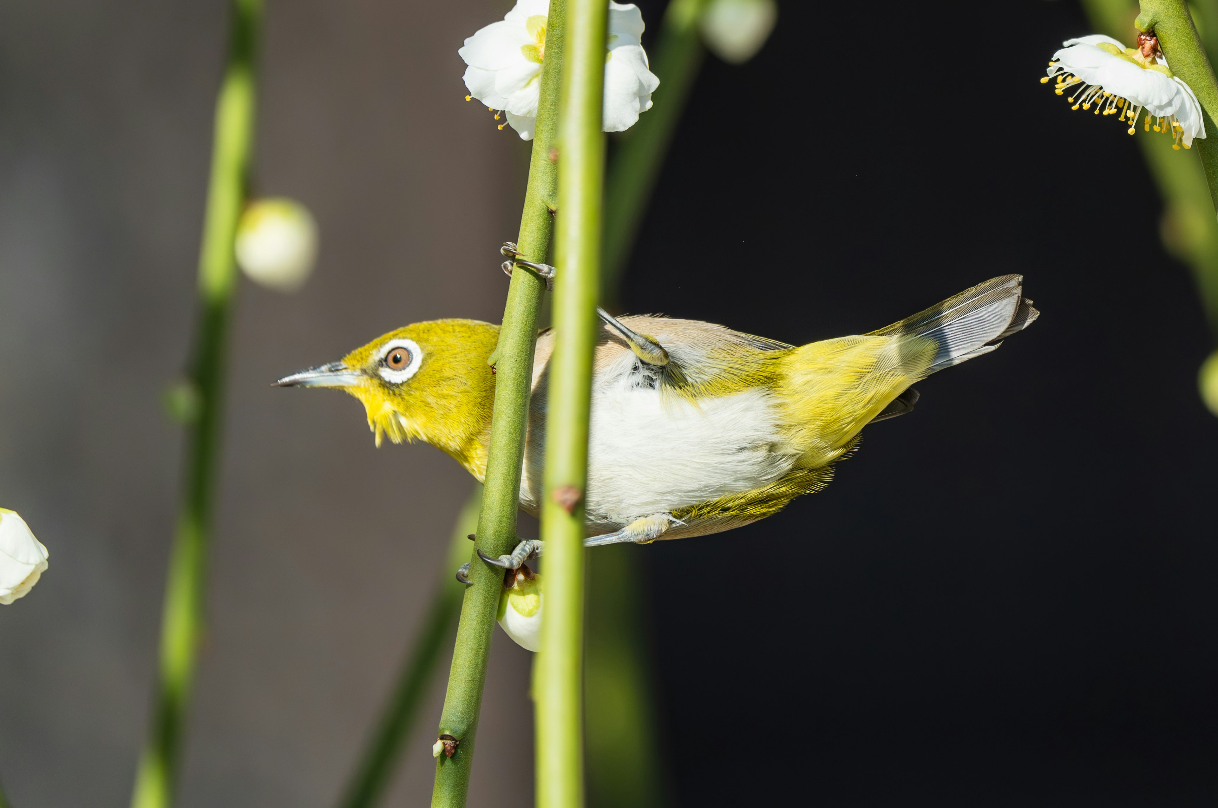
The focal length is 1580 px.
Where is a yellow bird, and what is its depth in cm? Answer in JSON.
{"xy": [677, 407], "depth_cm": 23.4}
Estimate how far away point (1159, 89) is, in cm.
18.7
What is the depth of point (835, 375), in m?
0.244
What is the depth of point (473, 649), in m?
0.190
